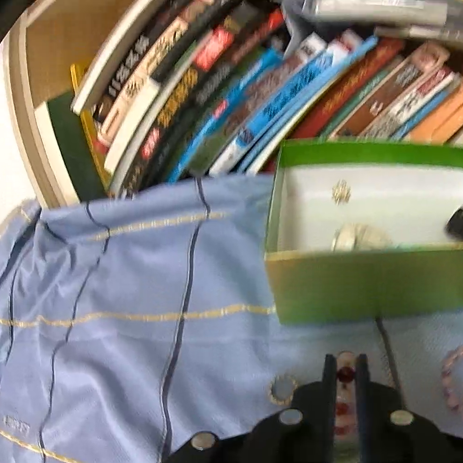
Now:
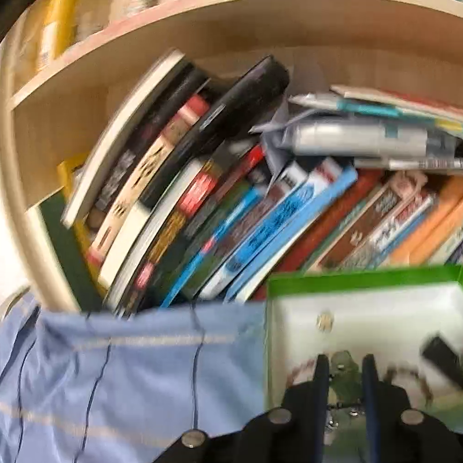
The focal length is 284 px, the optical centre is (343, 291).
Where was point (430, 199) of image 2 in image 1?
[453, 76]
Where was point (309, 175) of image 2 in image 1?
[328, 45]
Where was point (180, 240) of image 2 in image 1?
[190, 106]
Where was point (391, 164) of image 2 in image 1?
[411, 32]
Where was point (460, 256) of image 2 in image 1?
out of view
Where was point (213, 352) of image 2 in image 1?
[217, 224]
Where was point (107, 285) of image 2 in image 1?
[112, 169]
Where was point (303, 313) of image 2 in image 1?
[318, 185]
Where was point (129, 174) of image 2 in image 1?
[142, 59]
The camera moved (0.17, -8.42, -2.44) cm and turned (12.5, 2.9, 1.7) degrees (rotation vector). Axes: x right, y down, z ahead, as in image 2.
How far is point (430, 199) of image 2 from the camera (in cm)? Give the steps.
Match in image 1: (453, 76)
Lens distortion: too large to triangulate
Depth by eye ≈ 32.0 cm
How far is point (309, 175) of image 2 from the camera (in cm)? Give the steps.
Match in image 1: (328, 45)
Lens distortion: too large to triangulate
Depth by eye ≈ 29.8 cm
